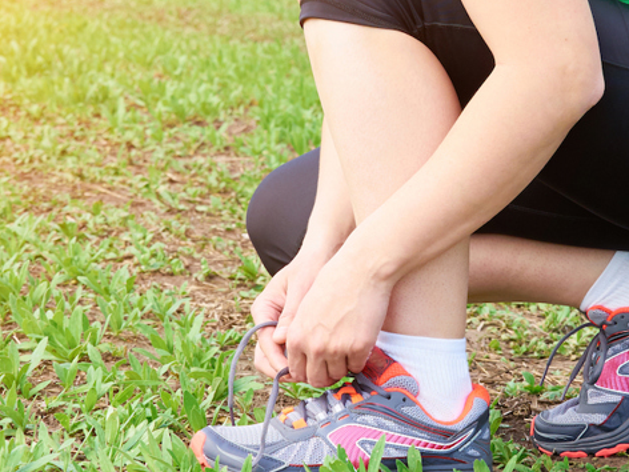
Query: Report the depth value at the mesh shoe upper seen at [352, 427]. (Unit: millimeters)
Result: I'd estimate 1077 millimeters.
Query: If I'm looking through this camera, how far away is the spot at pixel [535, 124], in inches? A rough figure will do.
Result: It's about 38 inches away.
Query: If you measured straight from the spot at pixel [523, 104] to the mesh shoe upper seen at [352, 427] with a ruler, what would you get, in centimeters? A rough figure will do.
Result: That's roughly 30 centimeters.
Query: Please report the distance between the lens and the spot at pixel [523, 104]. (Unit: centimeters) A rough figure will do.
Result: 96 centimeters or so.
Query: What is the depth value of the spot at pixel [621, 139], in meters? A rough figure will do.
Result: I'd estimate 1.08 meters.
